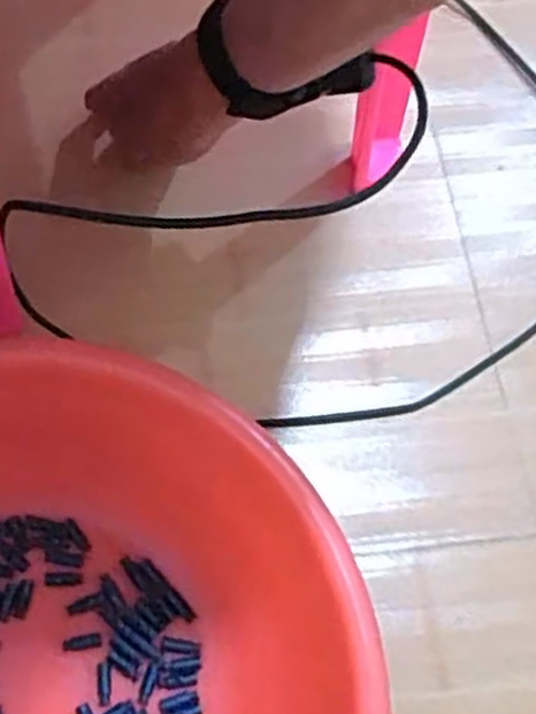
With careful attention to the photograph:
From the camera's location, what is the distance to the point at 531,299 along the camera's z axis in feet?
2.066

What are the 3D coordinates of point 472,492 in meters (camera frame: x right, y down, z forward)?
(0.128, 0.087, 0.574)

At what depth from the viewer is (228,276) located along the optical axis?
606 mm

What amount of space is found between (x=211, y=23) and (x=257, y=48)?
52 mm

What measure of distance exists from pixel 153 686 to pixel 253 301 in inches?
10.25

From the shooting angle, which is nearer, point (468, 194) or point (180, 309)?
point (180, 309)

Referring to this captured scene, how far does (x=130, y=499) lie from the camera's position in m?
0.507

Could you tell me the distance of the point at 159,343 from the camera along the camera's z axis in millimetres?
580

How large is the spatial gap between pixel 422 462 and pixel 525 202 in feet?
0.708

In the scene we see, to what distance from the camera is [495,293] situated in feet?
2.052

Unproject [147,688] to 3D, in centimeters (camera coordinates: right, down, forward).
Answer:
(-7.2, 19.5, 49.7)

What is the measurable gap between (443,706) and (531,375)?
0.730 feet

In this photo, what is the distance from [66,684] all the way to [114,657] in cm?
3.2

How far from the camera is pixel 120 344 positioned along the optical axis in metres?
0.574

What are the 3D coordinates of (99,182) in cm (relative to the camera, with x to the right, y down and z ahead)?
(-12.6, -12.9, 62.1)

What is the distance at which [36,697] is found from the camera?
485mm

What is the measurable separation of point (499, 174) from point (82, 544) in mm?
407

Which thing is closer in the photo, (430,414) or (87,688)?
(87,688)

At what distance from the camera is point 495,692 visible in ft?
1.735

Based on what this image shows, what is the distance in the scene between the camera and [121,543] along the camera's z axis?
52.1 centimetres

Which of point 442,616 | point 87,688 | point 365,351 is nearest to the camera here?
point 87,688

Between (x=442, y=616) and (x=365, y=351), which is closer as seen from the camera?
(x=442, y=616)

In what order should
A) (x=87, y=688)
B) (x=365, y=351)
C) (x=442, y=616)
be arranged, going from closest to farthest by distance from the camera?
(x=87, y=688), (x=442, y=616), (x=365, y=351)
